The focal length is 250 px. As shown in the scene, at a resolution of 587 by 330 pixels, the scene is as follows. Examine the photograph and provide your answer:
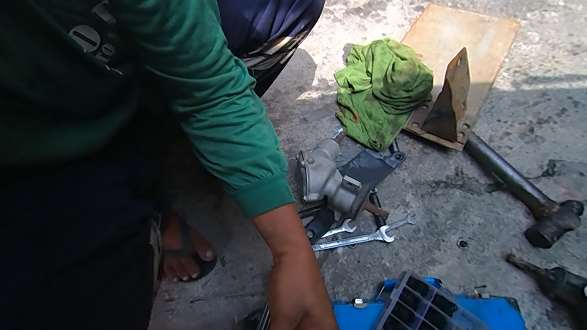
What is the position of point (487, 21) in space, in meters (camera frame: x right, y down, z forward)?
(0.607, -0.448, 0.782)

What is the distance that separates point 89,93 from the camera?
0.740 feet

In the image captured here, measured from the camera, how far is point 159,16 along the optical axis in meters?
0.21

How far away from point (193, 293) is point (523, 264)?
24.90 inches

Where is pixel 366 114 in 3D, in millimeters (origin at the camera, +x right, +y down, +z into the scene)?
(188, -129, 641)

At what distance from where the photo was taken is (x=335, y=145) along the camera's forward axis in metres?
0.54

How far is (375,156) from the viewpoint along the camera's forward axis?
593 mm

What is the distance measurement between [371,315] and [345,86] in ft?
1.78

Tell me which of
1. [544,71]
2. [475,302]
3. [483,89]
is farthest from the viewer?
[544,71]

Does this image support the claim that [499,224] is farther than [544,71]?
No

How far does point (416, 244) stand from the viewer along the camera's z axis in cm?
52.0

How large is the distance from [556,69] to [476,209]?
0.58 metres

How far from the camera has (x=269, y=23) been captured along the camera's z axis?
0.31 meters

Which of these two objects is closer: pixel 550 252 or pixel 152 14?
pixel 152 14

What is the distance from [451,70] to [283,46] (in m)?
0.34

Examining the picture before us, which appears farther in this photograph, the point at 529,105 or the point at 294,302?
the point at 529,105

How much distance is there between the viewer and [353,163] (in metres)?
0.58

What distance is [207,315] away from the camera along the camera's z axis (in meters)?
0.48

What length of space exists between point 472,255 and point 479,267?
0.02m

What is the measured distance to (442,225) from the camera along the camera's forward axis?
1.717 feet

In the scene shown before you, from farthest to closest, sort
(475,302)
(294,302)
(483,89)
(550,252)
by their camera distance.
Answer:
1. (483,89)
2. (550,252)
3. (475,302)
4. (294,302)

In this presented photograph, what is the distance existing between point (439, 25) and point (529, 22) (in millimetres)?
325

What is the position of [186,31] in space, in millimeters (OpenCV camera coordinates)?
(-99, -123, 230)
